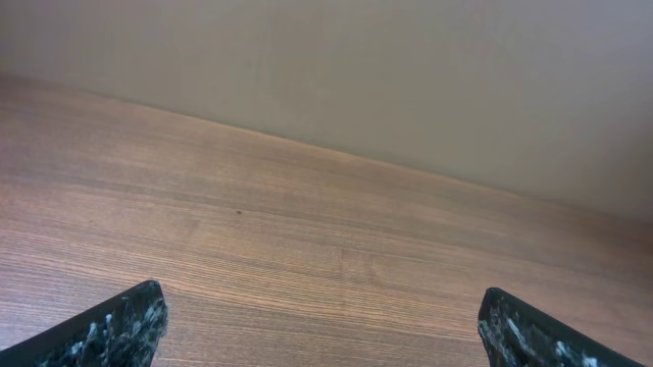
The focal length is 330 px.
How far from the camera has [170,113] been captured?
0.578m

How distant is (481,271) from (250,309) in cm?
29.8

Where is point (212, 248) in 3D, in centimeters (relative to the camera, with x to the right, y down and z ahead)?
(-11.6, 6.5, 33.6)

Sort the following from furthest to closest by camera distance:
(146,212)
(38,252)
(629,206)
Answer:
(629,206) > (146,212) > (38,252)

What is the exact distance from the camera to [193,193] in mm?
405

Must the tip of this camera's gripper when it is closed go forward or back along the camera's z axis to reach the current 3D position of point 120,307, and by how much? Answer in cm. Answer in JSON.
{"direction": "back", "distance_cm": 2.0}

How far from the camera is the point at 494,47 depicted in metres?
0.553

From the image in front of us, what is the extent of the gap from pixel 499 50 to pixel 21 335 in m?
0.685

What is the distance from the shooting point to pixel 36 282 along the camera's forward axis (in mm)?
256

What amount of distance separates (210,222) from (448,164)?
0.488m

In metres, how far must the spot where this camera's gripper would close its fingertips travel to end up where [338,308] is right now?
0.235

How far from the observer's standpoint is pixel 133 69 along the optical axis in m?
0.554

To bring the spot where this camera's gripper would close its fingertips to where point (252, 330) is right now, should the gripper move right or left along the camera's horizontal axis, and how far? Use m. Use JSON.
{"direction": "left", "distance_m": 0.060}

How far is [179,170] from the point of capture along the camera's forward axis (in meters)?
0.437

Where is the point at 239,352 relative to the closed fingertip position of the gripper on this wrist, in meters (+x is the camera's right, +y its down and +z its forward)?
(-0.067, 0.096, 0.158)

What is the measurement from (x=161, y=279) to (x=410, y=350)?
23.0 centimetres

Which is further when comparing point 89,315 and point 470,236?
point 470,236

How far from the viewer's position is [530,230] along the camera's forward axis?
1.847 ft

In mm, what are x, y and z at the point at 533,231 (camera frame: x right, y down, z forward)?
(352, 81, 562)

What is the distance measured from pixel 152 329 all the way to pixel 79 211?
1.033 feet

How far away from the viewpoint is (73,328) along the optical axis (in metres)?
0.064

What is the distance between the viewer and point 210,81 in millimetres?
569

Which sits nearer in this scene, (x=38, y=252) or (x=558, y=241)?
(x=38, y=252)

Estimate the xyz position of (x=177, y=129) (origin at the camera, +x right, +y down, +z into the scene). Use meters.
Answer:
(-0.242, -0.088, 0.533)

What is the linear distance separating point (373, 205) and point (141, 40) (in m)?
0.458

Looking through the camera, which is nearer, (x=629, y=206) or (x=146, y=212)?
(x=146, y=212)

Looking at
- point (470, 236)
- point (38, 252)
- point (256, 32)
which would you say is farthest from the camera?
point (256, 32)
